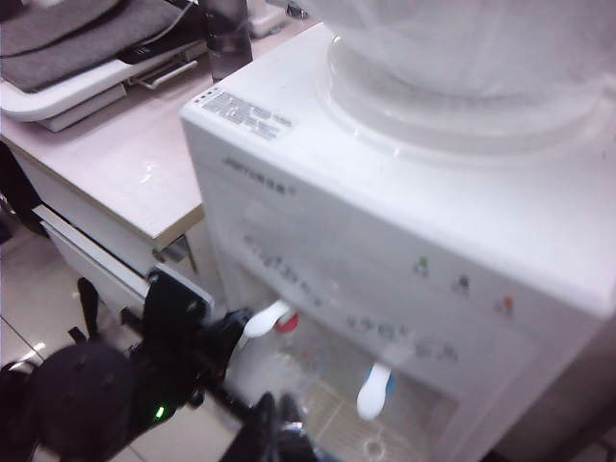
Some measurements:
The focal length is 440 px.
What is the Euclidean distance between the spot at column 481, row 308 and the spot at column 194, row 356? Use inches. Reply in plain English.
The distance is about 10.0 inches.
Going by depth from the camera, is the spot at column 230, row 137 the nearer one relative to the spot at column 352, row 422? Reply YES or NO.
YES
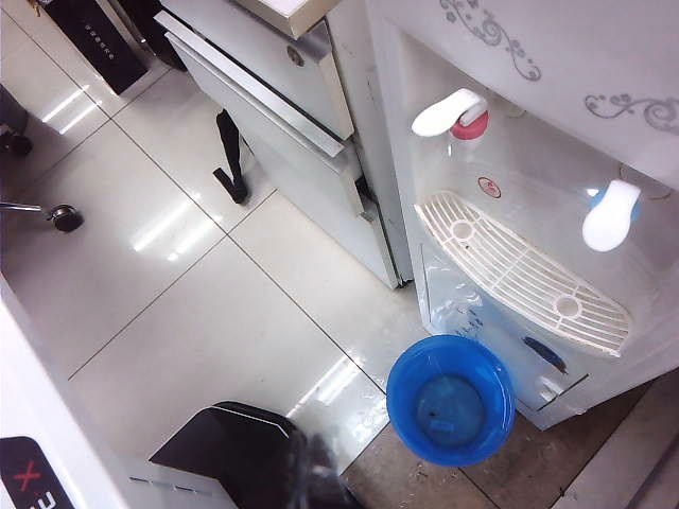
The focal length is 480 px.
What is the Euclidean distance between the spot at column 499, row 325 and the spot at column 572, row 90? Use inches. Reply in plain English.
The distance is about 17.1 inches.
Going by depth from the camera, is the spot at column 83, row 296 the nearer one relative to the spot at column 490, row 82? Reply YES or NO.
NO
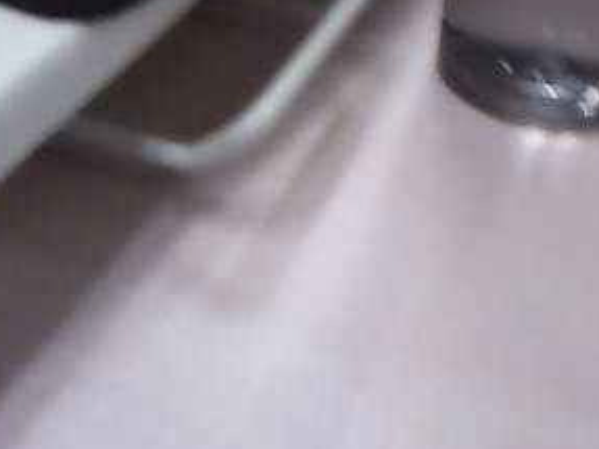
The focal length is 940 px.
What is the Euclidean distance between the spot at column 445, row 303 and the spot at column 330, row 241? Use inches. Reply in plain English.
The distance is about 1.3 inches.
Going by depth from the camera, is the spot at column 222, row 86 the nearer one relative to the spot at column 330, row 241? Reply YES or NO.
NO
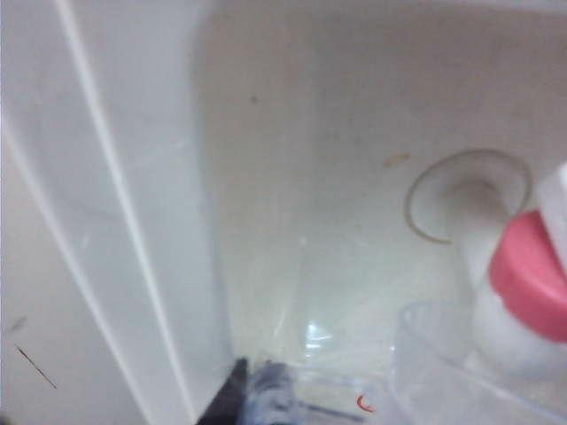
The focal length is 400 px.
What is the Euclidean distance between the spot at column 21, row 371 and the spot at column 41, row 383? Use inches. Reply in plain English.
The distance is about 0.5 inches.
